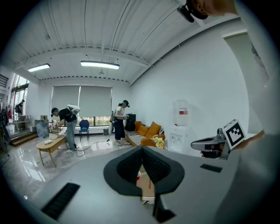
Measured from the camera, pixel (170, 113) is 1.5 m away.
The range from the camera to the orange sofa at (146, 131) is 2.0 m.
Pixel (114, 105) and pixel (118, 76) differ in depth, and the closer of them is pixel (118, 76).
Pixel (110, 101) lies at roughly 3.4 m from the camera.
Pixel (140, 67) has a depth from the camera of 2.3 m.
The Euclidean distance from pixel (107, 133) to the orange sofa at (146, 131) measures 2.2 m.
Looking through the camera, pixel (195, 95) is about 1.0 m away.
